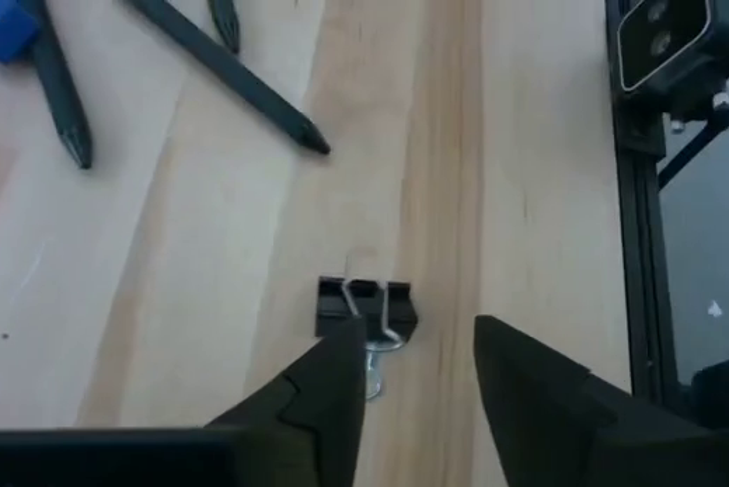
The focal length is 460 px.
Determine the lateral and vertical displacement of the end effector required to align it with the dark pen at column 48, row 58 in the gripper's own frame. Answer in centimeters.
13.3 centimeters to the left, then 6.7 centimeters up

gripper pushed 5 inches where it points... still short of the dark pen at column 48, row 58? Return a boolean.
false

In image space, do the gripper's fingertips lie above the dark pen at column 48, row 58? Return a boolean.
false

